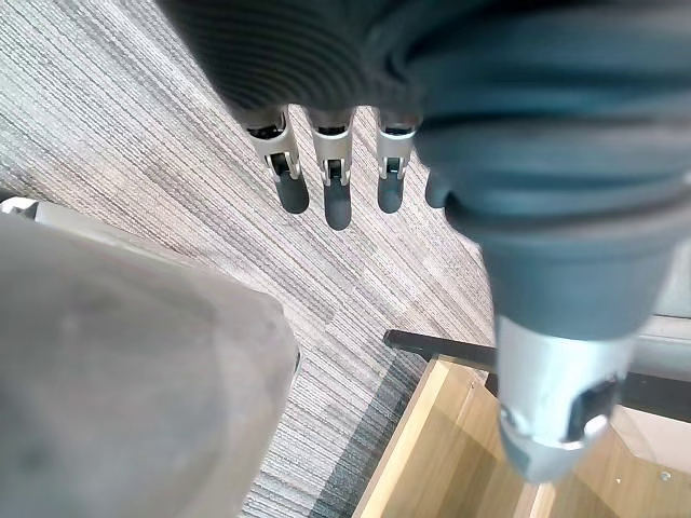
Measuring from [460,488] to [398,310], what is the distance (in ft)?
0.843

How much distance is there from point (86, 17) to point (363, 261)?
417mm

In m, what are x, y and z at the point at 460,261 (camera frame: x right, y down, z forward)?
(0.201, -0.012, 0.621)

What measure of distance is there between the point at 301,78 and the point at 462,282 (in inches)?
23.55

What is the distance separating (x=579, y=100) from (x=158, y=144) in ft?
1.371

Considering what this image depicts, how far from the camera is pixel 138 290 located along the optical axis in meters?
0.146

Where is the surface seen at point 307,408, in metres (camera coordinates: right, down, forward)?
(-0.065, 0.192, 0.446)

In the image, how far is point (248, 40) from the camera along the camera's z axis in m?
0.062

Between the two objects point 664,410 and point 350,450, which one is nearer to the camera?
point 664,410

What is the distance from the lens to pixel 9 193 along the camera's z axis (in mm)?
296

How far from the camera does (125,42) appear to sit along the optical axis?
34.6cm

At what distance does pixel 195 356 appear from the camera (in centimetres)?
14.0

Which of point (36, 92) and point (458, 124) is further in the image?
point (36, 92)

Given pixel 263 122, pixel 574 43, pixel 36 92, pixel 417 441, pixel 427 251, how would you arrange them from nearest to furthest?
pixel 574 43, pixel 263 122, pixel 36 92, pixel 417 441, pixel 427 251

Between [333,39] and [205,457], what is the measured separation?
14.1cm

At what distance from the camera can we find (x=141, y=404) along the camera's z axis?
0.348 feet

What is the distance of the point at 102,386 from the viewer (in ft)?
0.325

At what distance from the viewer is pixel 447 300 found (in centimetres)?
60.0

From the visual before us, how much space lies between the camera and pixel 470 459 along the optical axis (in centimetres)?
45.0

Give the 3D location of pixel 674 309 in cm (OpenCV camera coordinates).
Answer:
(48.7, 6.3, 49.6)

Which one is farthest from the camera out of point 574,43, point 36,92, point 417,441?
point 417,441

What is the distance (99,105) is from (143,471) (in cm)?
38.3

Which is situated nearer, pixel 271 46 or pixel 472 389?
pixel 271 46
